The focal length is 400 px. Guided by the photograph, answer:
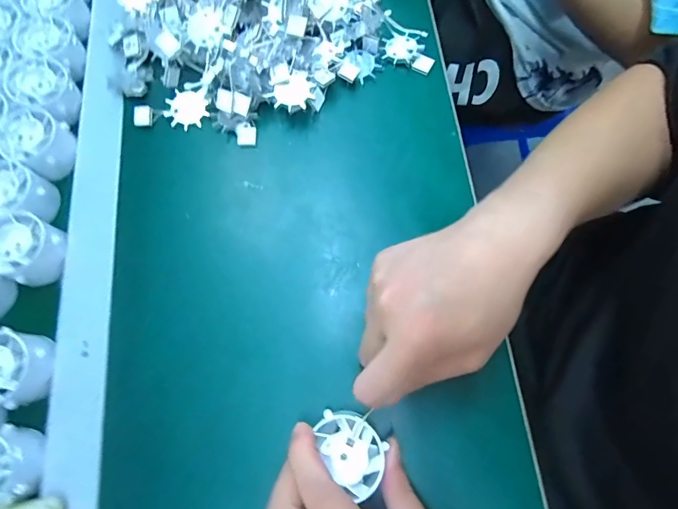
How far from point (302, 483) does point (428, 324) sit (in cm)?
11.3

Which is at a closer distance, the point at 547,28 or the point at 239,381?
the point at 239,381

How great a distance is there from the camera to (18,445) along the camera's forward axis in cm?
27.1

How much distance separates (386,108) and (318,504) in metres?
0.310

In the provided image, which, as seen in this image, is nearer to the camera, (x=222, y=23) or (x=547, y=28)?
(x=222, y=23)

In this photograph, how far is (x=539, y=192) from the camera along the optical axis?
0.269 meters

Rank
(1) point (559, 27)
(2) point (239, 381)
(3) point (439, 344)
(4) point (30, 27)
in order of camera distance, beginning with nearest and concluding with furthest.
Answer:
(3) point (439, 344) < (2) point (239, 381) < (4) point (30, 27) < (1) point (559, 27)

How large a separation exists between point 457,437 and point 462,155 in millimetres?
223

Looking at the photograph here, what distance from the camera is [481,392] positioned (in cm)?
28.9

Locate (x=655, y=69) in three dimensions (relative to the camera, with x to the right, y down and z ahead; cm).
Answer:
(23.8, -13.9, 30.4)

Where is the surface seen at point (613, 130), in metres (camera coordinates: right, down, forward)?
(0.188, -0.085, 0.277)

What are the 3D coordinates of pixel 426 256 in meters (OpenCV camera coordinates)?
(0.054, 0.001, 0.250)

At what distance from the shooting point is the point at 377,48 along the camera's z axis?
37.1 centimetres

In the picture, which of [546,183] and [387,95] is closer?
[546,183]

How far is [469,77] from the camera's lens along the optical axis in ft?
1.764

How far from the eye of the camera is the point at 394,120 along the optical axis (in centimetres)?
36.3

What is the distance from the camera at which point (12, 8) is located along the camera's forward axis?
375 millimetres

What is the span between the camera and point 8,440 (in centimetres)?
27.0

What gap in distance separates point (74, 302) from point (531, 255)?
1.110 feet

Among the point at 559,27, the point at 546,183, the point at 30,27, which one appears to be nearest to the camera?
the point at 546,183

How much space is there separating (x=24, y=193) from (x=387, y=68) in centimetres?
32.2

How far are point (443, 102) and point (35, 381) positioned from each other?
39.4 centimetres

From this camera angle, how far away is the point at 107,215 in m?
0.336
